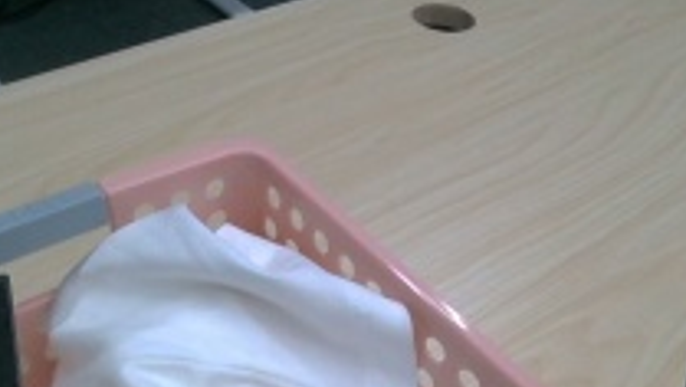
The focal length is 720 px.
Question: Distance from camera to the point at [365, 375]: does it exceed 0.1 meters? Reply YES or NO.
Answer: YES

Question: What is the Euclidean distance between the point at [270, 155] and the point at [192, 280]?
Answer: roughly 0.063 meters

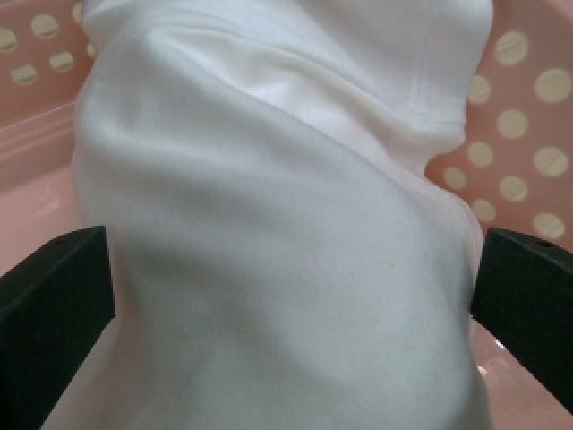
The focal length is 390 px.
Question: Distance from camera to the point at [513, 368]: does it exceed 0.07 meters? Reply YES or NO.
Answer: YES

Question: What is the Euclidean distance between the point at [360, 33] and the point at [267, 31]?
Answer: roughly 0.031 meters

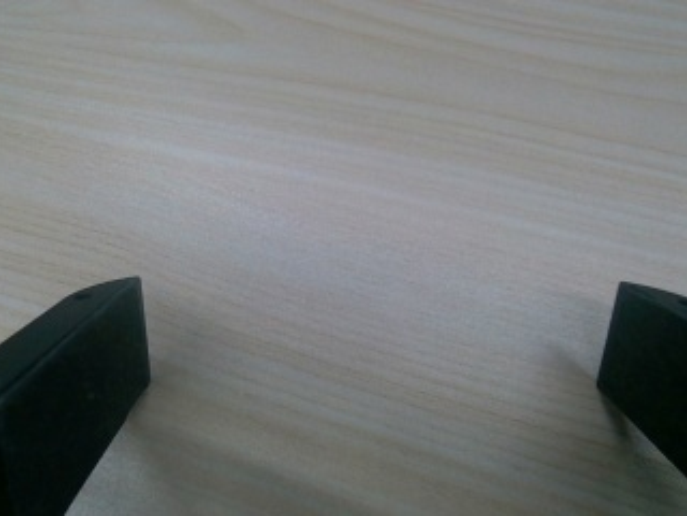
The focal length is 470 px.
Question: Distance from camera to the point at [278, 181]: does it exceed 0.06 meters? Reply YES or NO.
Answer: YES

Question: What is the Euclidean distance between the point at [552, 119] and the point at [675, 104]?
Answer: roughly 0.036 meters

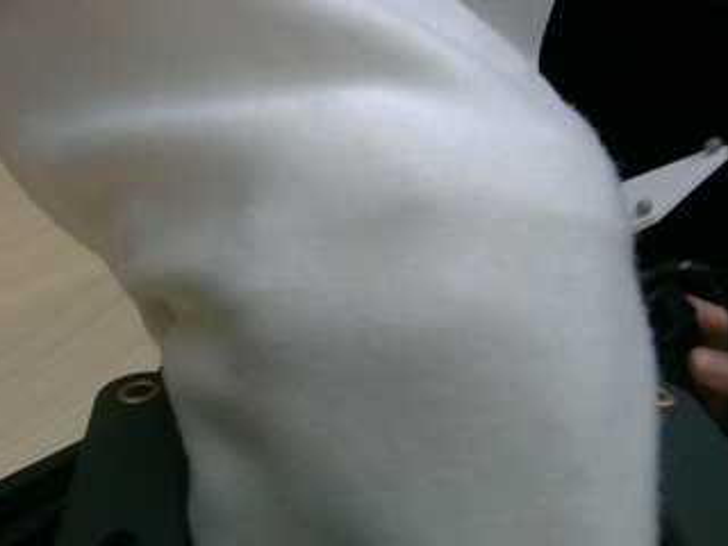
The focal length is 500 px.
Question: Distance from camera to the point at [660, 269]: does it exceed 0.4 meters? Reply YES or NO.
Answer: NO

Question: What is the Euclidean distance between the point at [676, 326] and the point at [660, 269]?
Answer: roughly 0.029 meters

